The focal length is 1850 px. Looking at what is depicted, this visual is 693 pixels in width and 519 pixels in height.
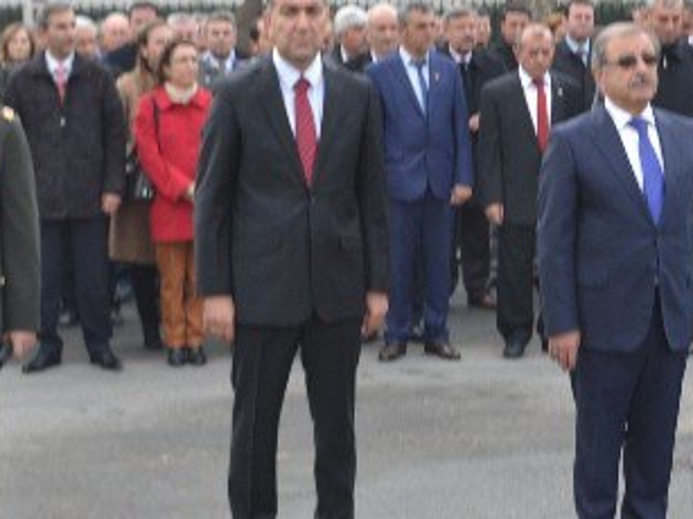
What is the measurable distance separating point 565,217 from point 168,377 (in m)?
4.51

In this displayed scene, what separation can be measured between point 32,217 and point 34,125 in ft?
15.7

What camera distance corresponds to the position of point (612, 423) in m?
6.65

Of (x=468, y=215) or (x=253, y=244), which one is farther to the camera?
(x=468, y=215)

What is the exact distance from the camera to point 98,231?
11081mm

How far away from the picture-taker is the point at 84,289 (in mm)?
11087

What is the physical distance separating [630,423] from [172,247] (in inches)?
194

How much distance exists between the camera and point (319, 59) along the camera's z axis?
6.51m

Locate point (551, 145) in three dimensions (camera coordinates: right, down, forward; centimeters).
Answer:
(73, -41, 663)

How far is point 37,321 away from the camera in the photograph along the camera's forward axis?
20.7 feet

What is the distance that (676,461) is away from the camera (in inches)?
332

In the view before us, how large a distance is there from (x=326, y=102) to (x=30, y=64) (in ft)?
16.6

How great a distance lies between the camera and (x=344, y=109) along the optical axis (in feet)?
21.2

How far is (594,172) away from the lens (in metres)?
6.55

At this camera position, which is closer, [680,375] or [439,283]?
[680,375]

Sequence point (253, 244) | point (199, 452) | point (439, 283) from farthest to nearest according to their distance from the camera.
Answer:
point (439, 283) → point (199, 452) → point (253, 244)

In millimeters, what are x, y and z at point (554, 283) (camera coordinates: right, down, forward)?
(734, 84, 6570)

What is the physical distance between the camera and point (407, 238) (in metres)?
11.3

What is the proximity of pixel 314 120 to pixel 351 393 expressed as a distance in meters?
0.99

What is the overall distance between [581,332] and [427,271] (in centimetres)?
464

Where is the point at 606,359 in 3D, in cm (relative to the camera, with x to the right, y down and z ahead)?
(92, 36, 661)

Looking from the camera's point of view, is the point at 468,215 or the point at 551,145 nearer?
the point at 551,145

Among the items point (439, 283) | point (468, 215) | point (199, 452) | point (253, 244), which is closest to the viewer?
point (253, 244)
